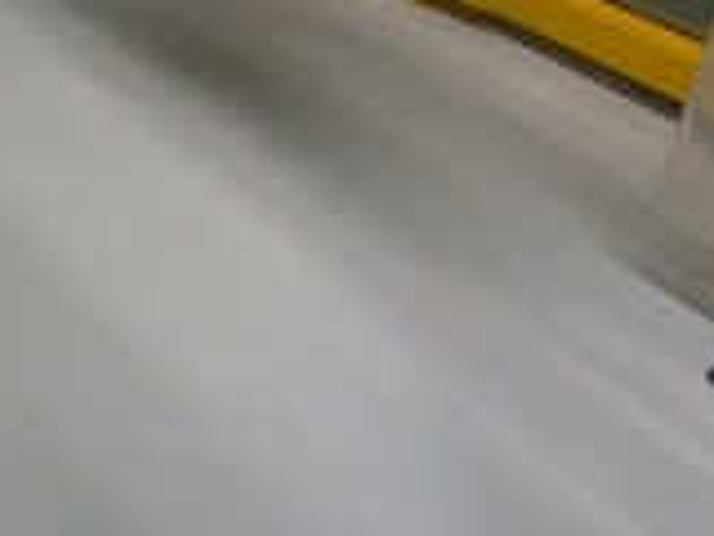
1. how far behind point (671, 422), depth-wise, is point (287, 194)? Measure in inches. No need to be exact.
About 2 in.
2. Find the depth of point (591, 435). Measure in inches. No need to be exact.
The camera is 8 in from point (591, 435).
3. At what distance from the camera does point (698, 368) appear? Measure in inches. No need to be exact.
Maybe 9 in.
